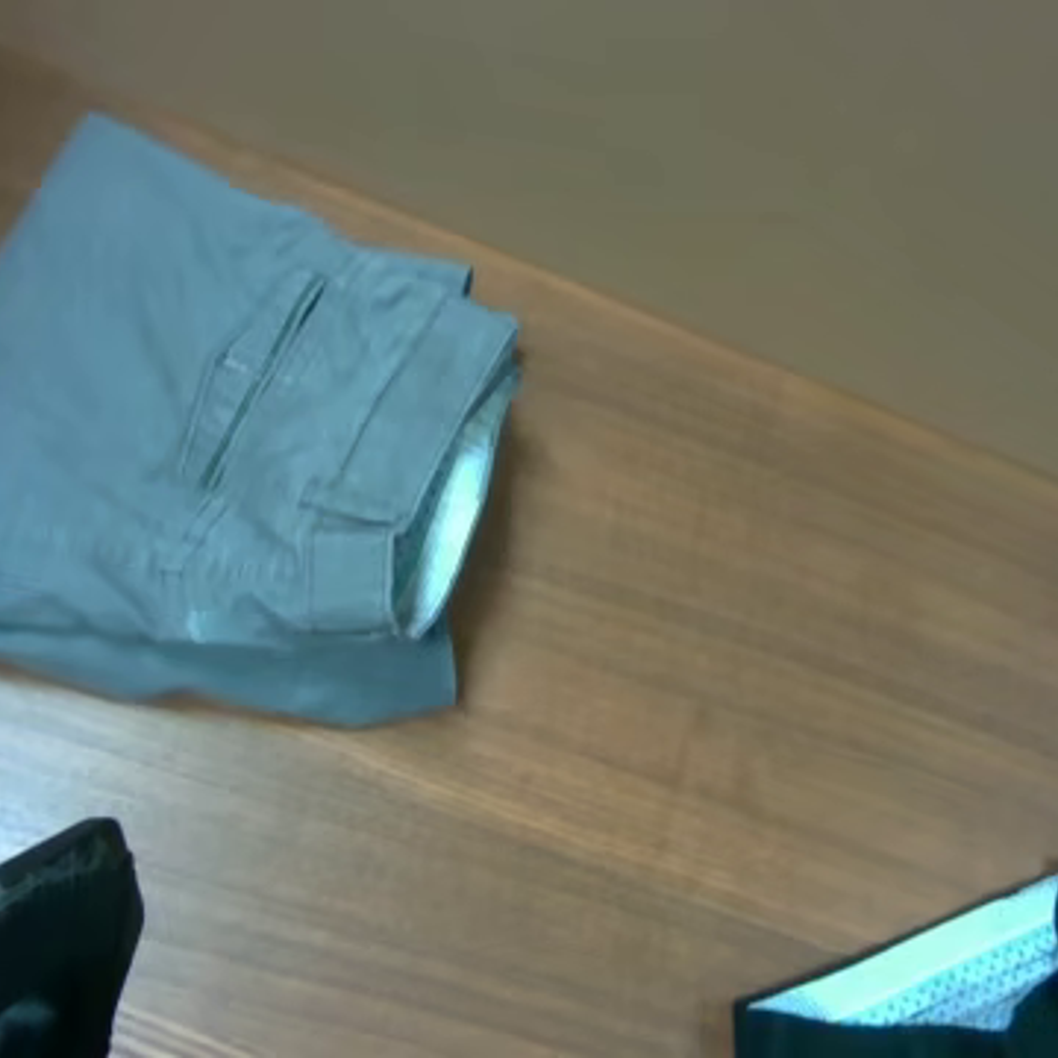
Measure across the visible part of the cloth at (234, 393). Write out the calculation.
Physical size ~ 25.3 cm
Edge pixels: (137, 694), (294, 210)
Size in pixels = sqrt((294 - 137)**2 + (694 - 210)**2) = 509 px
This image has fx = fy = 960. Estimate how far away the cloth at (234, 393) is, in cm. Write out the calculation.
Distance from the camera = focal length * physical size / size in pixels = 960 * 25.3 / 509 = 47.7 cm
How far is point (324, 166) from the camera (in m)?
0.640
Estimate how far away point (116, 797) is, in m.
0.416
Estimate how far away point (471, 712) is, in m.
0.482
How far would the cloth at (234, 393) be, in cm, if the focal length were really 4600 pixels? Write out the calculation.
Distance from the camera = focal length * physical size / size in pixels = 4600 * 25.3 / 509 = 228.6 cm
